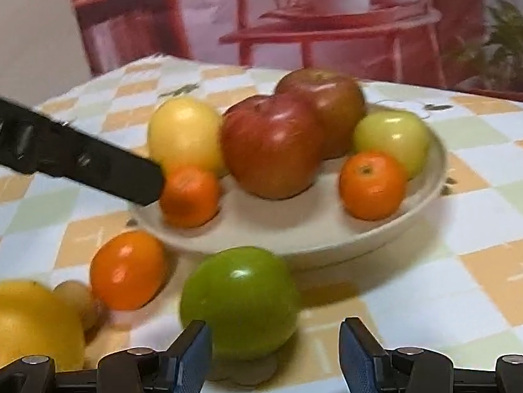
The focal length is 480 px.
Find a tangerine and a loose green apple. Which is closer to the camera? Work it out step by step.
Tangerine: pixel (127, 269), depth ≈ 21.8 cm
Loose green apple: pixel (240, 301), depth ≈ 17.3 cm
Depths: 17.3 < 21.8
Closer to the camera: loose green apple
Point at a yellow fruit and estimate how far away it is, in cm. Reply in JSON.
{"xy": [17, 334], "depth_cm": 15.0}
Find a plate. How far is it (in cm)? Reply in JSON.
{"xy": [296, 233], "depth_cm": 26.2}
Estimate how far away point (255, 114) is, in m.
0.26
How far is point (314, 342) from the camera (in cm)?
20.0
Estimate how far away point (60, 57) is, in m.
1.16
